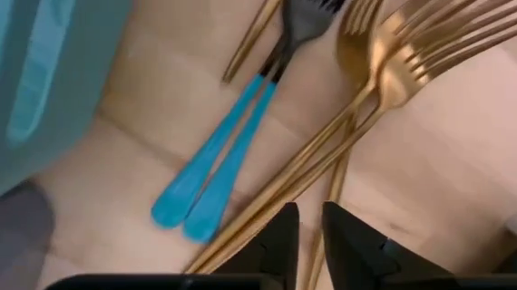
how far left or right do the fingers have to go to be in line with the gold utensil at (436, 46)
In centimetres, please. Roughly 6.1 cm to the right for the gold utensil at (436, 46).
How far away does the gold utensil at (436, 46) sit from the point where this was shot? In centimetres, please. Estimated at 14.0 cm.
